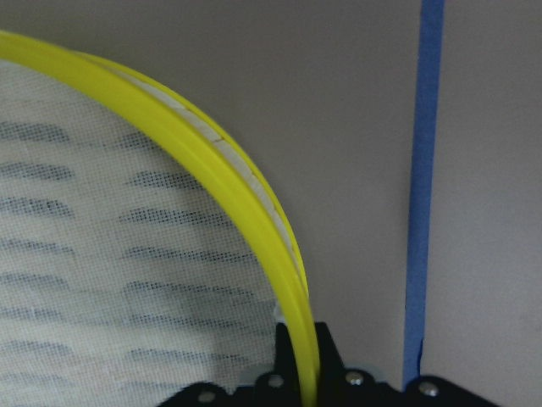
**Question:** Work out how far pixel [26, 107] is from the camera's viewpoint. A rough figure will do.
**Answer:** 151 mm

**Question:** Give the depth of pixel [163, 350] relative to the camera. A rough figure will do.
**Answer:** 173 mm

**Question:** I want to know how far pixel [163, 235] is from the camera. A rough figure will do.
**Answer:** 162 mm

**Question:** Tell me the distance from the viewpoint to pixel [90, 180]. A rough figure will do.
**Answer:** 159 mm

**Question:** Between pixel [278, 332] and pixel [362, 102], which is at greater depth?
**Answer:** pixel [362, 102]

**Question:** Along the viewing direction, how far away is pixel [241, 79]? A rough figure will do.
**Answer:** 169 mm

